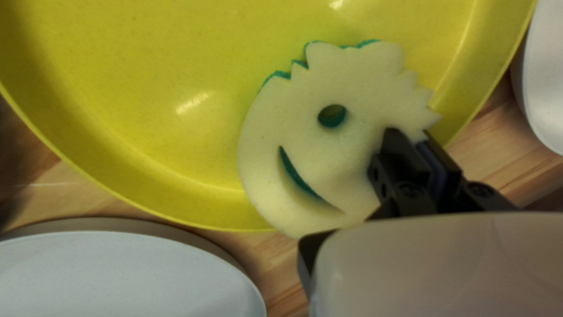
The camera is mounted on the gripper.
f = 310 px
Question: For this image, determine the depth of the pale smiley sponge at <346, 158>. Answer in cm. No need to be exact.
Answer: 15

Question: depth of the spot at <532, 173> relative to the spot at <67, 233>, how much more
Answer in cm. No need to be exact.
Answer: 9

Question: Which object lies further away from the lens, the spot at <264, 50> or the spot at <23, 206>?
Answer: spot at <23, 206>

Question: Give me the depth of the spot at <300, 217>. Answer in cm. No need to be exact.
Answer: 16

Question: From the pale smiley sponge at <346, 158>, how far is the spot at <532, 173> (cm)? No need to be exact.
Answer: 22

